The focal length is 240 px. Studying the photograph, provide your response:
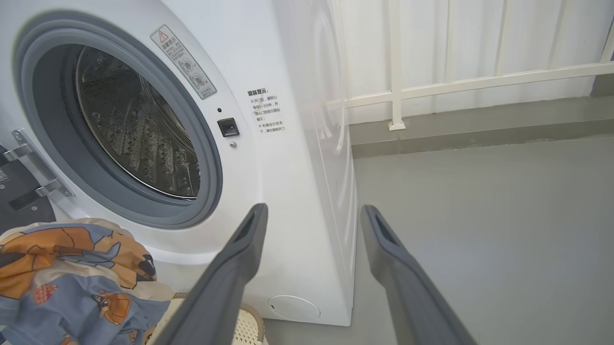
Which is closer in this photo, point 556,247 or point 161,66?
point 161,66

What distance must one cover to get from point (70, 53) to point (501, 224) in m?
0.933

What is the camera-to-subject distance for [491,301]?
441mm

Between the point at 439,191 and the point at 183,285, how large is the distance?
0.754 m

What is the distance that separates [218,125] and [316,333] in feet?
1.450

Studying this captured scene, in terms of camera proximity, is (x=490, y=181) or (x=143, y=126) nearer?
(x=143, y=126)

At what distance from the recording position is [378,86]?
3.054 ft

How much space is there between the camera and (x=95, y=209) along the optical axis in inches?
16.55

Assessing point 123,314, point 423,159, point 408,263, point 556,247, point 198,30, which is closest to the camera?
point 408,263

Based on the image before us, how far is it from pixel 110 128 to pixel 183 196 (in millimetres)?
209

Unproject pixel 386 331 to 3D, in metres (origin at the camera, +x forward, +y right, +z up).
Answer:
(0.436, 0.152, -0.306)

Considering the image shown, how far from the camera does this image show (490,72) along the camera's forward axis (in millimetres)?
848

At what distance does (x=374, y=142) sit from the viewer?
0.942 m

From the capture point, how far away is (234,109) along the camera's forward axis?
10.19 inches

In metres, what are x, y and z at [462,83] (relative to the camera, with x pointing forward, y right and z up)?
(0.865, 0.587, 0.331)

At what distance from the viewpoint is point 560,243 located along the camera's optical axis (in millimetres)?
504

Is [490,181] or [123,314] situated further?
[490,181]

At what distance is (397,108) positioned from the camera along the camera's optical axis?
93.5cm

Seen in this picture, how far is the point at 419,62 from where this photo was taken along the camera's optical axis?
0.866 m

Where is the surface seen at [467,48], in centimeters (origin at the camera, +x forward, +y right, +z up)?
(82.1, 58.3, 44.3)

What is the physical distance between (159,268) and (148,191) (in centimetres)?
15.4

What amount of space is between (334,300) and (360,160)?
0.704 meters

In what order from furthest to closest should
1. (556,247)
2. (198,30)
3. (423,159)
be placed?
(423,159) → (556,247) → (198,30)
